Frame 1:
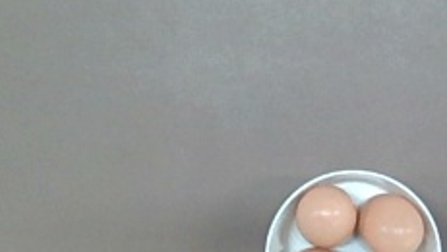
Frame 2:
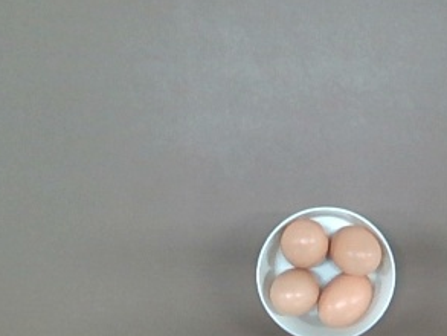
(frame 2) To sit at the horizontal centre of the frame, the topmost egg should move left.
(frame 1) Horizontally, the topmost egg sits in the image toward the right.
